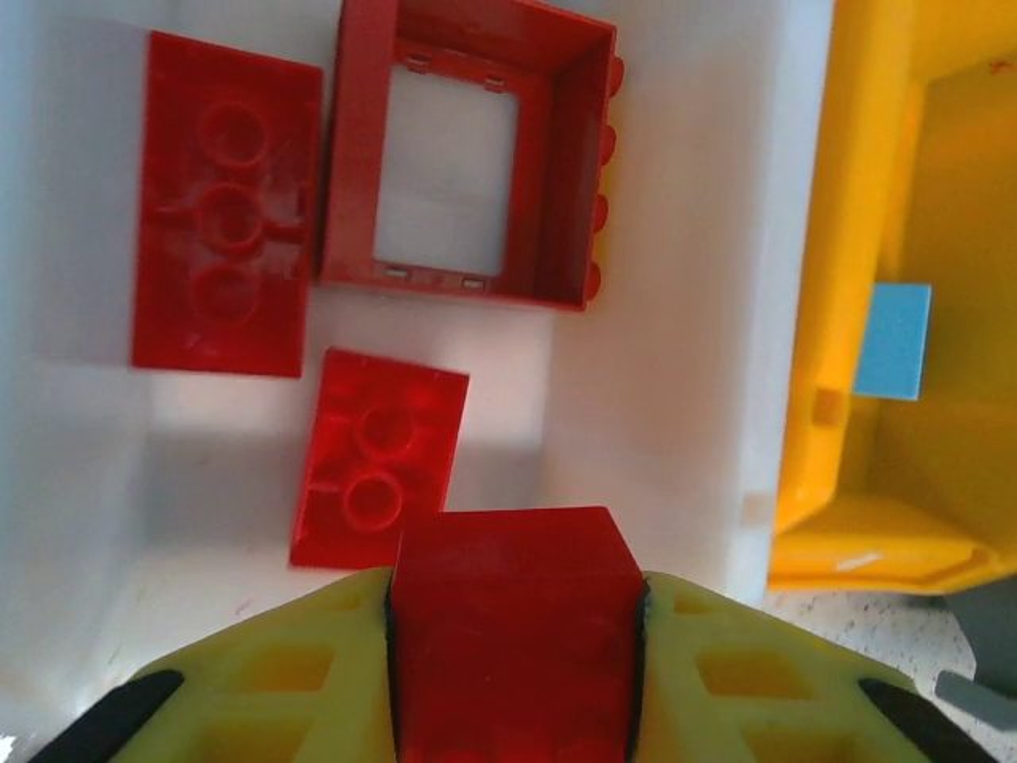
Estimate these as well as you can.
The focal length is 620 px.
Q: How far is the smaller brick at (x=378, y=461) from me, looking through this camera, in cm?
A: 13.5 cm
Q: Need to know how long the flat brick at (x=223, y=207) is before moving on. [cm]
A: 6.3 cm
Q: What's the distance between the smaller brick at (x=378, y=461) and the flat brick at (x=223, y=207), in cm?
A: 6.0 cm
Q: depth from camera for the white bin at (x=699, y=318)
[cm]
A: 11.6 cm
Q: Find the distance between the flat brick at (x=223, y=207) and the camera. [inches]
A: 4.8 in
